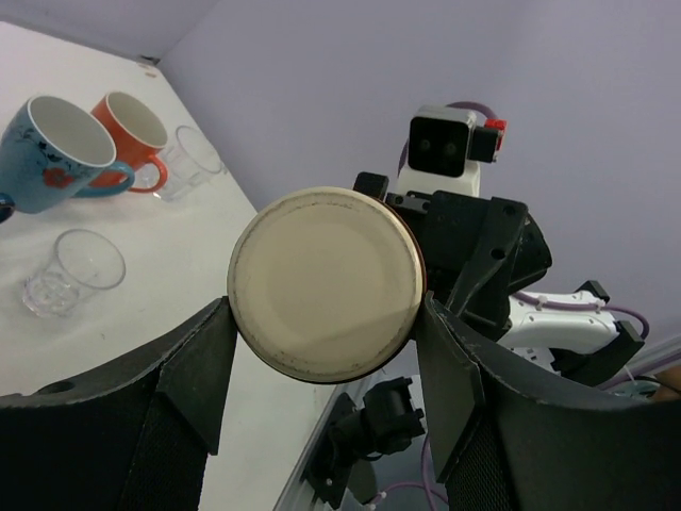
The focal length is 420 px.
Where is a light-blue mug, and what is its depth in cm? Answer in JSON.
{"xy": [55, 148], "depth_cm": 35.5}
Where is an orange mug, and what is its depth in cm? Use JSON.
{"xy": [138, 132], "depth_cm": 50.6}
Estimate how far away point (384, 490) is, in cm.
67.1
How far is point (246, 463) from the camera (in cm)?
47.7
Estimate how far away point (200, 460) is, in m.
0.110
